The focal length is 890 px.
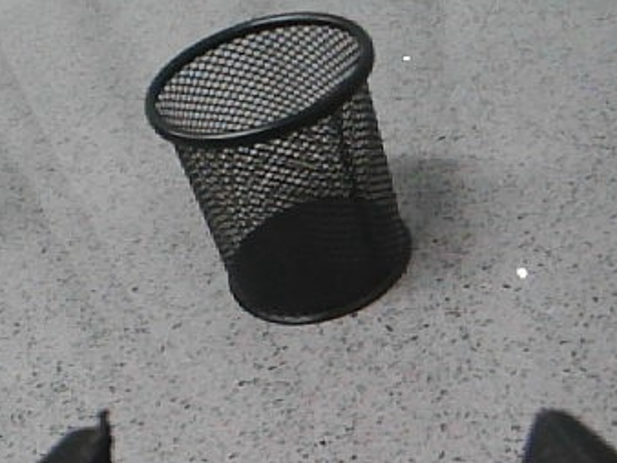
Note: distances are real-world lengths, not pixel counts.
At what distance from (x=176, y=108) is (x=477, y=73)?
0.195 m

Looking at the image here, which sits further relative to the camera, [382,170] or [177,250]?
[177,250]

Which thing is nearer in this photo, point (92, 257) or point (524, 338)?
point (524, 338)

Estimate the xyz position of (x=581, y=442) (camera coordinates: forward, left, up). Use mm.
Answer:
(101, -31, -24)

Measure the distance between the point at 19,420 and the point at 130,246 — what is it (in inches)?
4.19

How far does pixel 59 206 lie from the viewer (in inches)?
19.15

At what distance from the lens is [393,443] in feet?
1.015

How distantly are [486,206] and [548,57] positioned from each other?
128 mm

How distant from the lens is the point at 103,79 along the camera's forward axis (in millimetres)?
597

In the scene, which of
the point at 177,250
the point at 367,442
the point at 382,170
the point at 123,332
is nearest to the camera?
the point at 367,442

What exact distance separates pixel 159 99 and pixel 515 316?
0.532ft

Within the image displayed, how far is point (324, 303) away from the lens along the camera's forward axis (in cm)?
36.6

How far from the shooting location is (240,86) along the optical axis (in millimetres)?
379

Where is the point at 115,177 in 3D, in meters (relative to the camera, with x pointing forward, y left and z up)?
(0.496, 0.106, 0.030)

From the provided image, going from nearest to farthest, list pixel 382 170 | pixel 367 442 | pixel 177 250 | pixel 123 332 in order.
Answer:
pixel 367 442 < pixel 382 170 < pixel 123 332 < pixel 177 250

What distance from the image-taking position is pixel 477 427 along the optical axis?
0.306m

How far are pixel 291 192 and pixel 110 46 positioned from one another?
34.7 centimetres

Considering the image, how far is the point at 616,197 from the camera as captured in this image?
38.0 cm

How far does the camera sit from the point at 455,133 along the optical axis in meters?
0.448

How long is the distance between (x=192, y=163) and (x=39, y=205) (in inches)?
7.39

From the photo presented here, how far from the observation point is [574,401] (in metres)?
0.304

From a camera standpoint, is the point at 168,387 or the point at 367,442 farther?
the point at 168,387

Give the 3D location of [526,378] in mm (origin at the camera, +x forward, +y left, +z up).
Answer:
(317, -78, -52)
